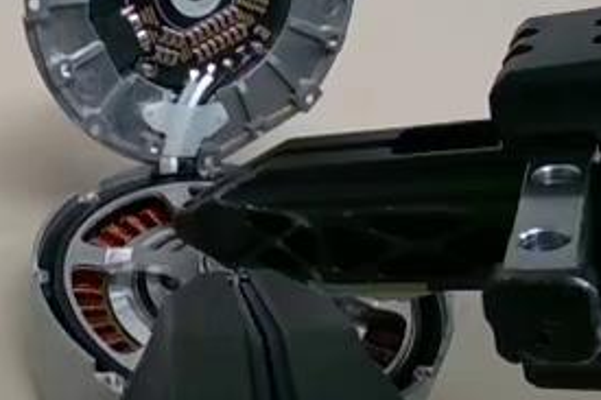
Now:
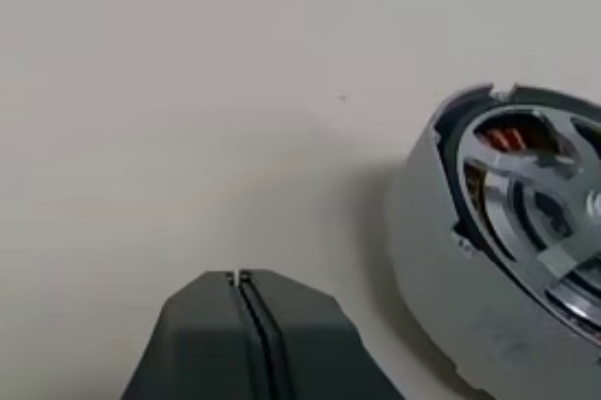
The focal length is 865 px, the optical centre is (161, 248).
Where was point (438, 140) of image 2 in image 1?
moved
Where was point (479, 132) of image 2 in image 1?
moved
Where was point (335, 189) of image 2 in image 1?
hidden
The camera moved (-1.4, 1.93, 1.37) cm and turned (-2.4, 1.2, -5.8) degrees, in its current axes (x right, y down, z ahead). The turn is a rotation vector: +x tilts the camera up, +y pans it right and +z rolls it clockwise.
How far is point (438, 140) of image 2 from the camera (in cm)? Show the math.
In image 1: it moved, so can't triangulate
Depth by eye ≈ 18.7 cm
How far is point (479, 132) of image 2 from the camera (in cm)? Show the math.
In image 1: it moved, so can't triangulate
Depth by eye ≈ 19.6 cm
